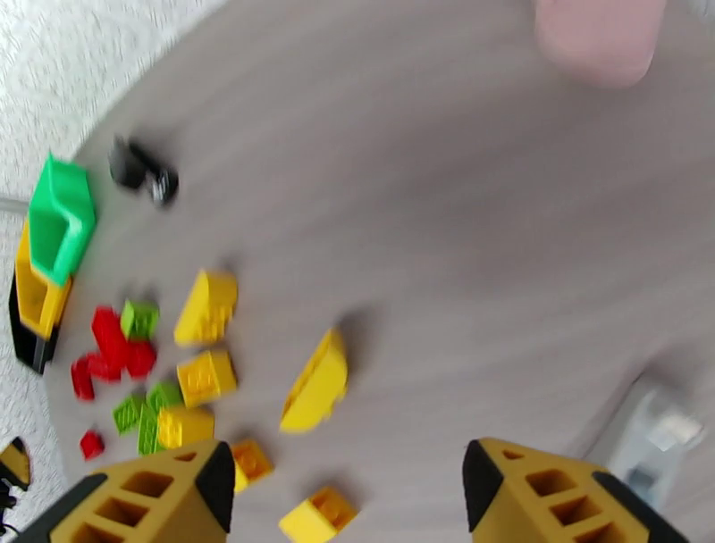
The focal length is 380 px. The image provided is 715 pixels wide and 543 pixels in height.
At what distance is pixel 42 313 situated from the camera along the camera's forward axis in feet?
1.410

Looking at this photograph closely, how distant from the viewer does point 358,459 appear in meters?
0.230

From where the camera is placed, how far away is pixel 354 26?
0.849 feet

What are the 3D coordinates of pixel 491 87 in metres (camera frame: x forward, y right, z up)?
(0.209, 0.087, 0.121)

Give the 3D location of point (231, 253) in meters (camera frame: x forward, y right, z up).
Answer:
(0.292, -0.099, 0.018)

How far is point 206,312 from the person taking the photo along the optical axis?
262 millimetres

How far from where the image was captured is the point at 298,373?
0.255 m

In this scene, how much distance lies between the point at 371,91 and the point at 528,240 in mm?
150

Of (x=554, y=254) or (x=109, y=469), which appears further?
(x=554, y=254)

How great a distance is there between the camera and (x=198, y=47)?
13.98 inches

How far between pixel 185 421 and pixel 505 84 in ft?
1.116

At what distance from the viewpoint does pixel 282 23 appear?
296 mm

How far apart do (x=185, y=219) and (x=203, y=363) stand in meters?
0.137

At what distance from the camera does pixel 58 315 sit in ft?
1.527

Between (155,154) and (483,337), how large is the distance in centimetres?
38.0

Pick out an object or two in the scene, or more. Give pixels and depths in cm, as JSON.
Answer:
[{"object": "curved yellow brick", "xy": [315, 383], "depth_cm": 20.9}]

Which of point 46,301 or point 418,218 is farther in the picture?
point 46,301
